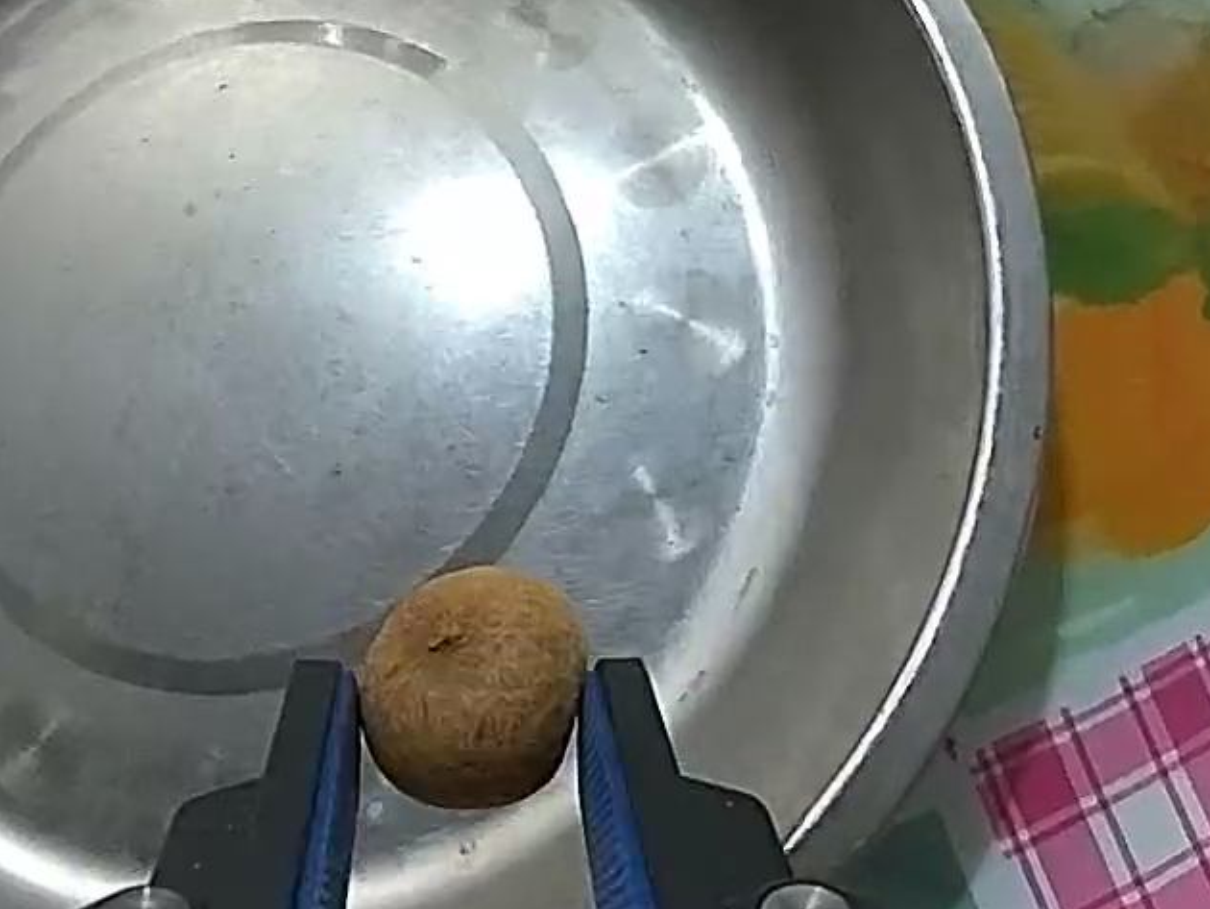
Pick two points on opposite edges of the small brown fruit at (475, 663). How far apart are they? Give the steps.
Actual span: about 2.6 cm
Edge pixels: (443, 805), (498, 567)
Span in pixels = sqrt((498 - 443)^2 + (805 - 567)^2) = 244 px
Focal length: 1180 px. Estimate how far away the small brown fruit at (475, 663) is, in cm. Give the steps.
Depth = focal length * actual span / span in pixels = 1180 * 2.6 / 244 = 12.6 cm
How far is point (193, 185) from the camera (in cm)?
19.6
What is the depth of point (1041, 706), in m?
0.149
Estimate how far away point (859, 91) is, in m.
0.161
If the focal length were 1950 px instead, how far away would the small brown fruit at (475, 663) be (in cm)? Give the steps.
Depth = focal length * actual span / span in pixels = 1950 * 2.6 / 244 = 20.8 cm
